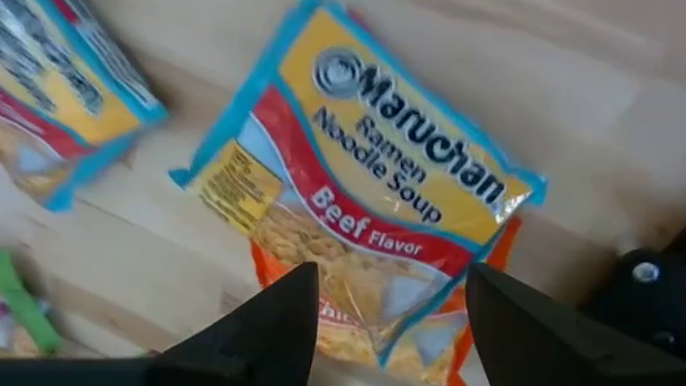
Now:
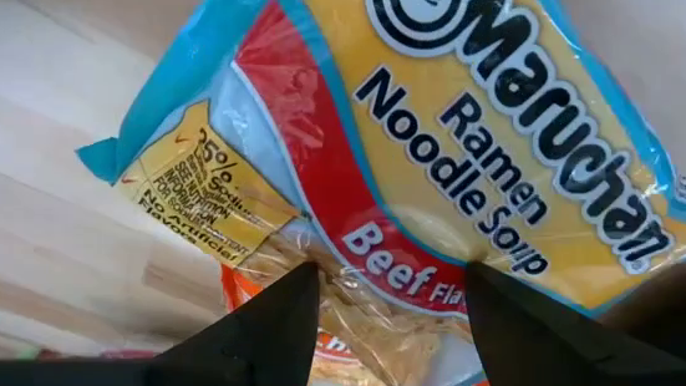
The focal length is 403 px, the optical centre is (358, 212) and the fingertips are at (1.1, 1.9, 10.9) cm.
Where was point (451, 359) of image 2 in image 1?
[396, 289]
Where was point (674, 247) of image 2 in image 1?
[510, 190]
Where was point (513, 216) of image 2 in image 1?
[408, 179]
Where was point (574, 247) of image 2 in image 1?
[451, 196]
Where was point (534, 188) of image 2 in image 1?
[414, 161]
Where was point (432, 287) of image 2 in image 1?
[369, 233]
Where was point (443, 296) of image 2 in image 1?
[378, 241]
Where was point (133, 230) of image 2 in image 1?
[214, 266]
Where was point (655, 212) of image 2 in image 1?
[490, 169]
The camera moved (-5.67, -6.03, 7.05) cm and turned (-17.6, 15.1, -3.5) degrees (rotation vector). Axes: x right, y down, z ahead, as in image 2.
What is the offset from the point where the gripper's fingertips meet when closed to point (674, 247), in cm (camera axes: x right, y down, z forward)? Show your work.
In image 1: (510, 190)
Lens distortion: small
Corrected for the turn = (510, 190) rotated by (17.6, -15.1, 3.5) degrees = (407, 71)
Disparity in x = 407 − 674 = -267 px
Pixels from centre = 407 − 358 = 49 px
Depth = (focal length × move right − pixels from centre × move ahead) ÷ disparity = (403 × (-5.67) − 49 × 7.05) ÷ (-267) = (-2285.01 − 345.45) ÷ (-267) = -2630.46 ÷ (-267) = 9.9 cm
Right of the camera ≈ 7.9 cm
Down from the camera ≈ 0.9 cm
Offset = (right, down, depth) − fingertips = (7.9, 0.9, 9.9) − (1.1, 1.9, 10.9) = (6.8, -1.0, -1.0) cm
If I closed now, would that point be between the fingertips? no
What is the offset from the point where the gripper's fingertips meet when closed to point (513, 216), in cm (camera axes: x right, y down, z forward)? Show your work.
In image 1: (408, 179)
Lens distortion: small
Corrected for the turn = (408, 179) rotated by (17.6, -15.1, 3.5) degrees = (306, 46)
Disparity in x = 306 − 513 = -207 px
Pixels from centre = 306 − 358 = -52 px
Depth = (focal length × move right − pixels from centre × move ahead) ÷ disparity = (403 × (-5.67) − (-52) × 7.05) ÷ (-207) = (-2285.01 − (-366.6)) ÷ (-207) = -1918.41 ÷ (-207) = 9.3 cm
Right of the camera = (x − centre x) × depth ÷ focal length = (513 − 358) × 9.3 ÷ 403 = 3.6 cm
Down from the camera = (y − centre y) × depth ÷ focal length = (216 − 212) × 9.3 ÷ 403 = 0.1 cm
Offset = (right, down, depth) − fingertips = (3.6, 0.1, 9.3) − (1.1, 1.9, 10.9) = (2.5, -1.8, -1.6) cm
If I closed now, would that point be between the fingertips? no
